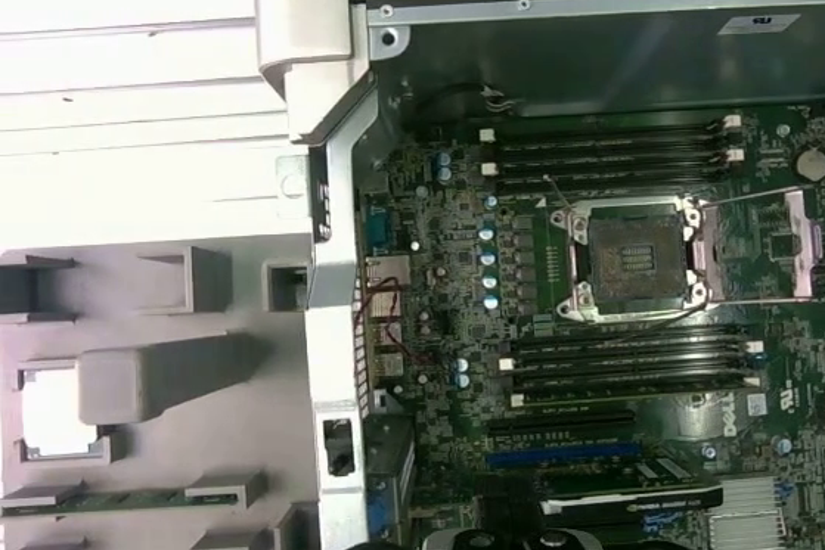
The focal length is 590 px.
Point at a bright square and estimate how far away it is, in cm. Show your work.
Position in the image: (56, 412)
Opposite edges: (54, 369), (62, 456)
Size in pixels = sqrt((62 - 54)^2 + (456 - 369)^2) = 87 px
True size ≈ 5.2 cm
Depth = focal length * true size / size in pixels = 590 * 5.2 / 87 = 35.3 cm
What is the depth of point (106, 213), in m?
0.37
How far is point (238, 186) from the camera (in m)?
0.38
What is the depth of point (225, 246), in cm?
37.0
